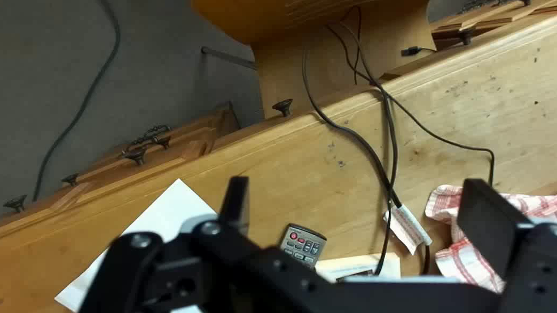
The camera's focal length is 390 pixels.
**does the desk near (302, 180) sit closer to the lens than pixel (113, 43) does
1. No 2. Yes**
2

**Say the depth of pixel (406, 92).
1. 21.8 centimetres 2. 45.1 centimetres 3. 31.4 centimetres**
2

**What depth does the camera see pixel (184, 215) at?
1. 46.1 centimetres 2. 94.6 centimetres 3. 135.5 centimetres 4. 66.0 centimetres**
1

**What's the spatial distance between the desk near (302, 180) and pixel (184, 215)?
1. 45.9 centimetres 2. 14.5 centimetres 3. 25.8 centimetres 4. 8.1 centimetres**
2

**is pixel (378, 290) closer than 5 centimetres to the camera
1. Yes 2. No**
2

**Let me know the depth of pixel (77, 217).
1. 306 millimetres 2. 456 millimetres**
2

